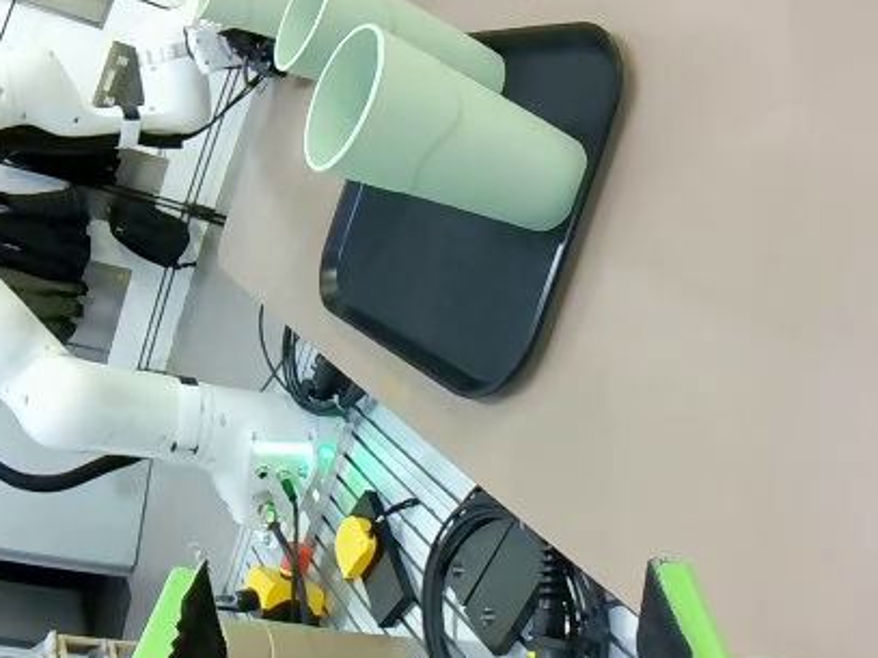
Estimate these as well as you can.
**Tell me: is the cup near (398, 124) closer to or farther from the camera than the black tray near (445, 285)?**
closer

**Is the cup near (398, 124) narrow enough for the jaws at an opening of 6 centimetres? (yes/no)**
no

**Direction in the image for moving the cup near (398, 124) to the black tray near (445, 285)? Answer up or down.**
down

